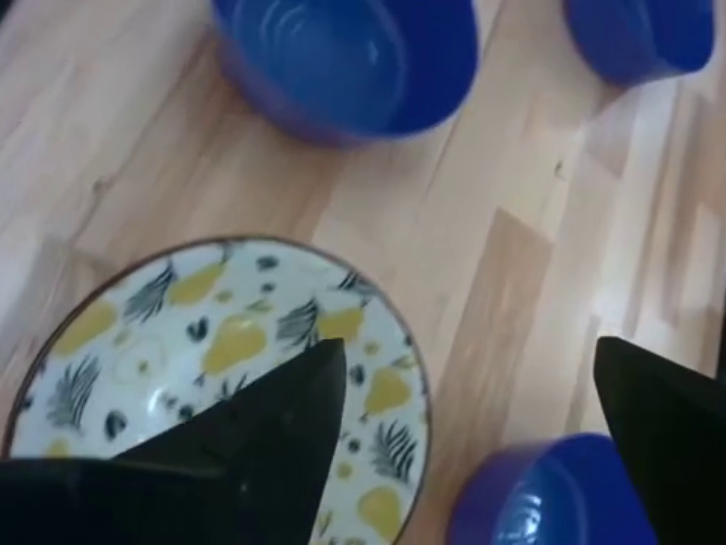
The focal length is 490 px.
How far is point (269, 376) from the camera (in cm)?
8.4
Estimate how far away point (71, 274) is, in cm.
17.6
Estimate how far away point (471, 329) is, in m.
0.265
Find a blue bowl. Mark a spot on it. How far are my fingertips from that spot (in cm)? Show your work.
Where the fingertips would meet: pixel (476, 363), depth ≈ 11.0 cm
Blue bowl: pixel (353, 68), depth ≈ 24.7 cm
Forward = object depth − fingertip depth = 24.7 − 11.0 = 13.7 cm
Right of the fingertips ≈ -5.0 cm
Down from the fingertips ≈ -12.4 cm
Straight-line distance = √(forward² + right² + down²) = √(13.7² + (-5.0)² + (-12.4)²) = 19.1 cm
